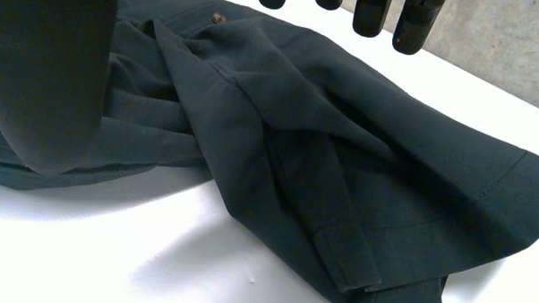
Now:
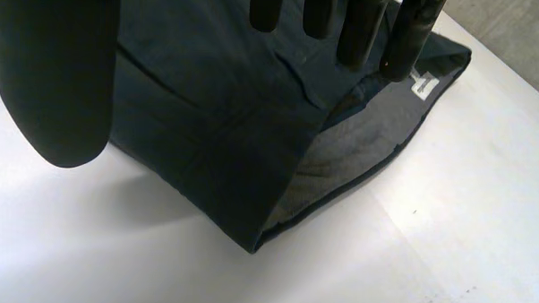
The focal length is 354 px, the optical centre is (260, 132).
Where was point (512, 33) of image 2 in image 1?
[450, 36]
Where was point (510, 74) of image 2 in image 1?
[460, 74]
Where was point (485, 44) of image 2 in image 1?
[430, 50]
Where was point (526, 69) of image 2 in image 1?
[471, 65]
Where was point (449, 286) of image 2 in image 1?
out of view
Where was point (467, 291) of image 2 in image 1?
out of view
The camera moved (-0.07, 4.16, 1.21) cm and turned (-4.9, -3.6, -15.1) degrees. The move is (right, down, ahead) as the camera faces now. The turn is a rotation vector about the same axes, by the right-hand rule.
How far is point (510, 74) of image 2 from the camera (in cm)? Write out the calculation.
Match in image 1: (460, 74)
Lens distortion: small
Without the rotation = (460, 74) rotated by (4.9, 3.6, 15.1) degrees = (506, 100)
Parallax in y = 100 - 74 = 26 px
Pixels from centre = 100 - 132 = -32 px
Depth = (focal length * move down - pixels from centre * move ahead) / parallax = (354 * 4.16 - (-32) * 1.21) / 26 = (1472.64 - (-38.72)) / 26 = 1511.36 / 26 = 58.1 cm
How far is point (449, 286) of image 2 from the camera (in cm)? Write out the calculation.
Match in image 1: out of view, so can't triangulate
Estimated depth: about 18.9 cm
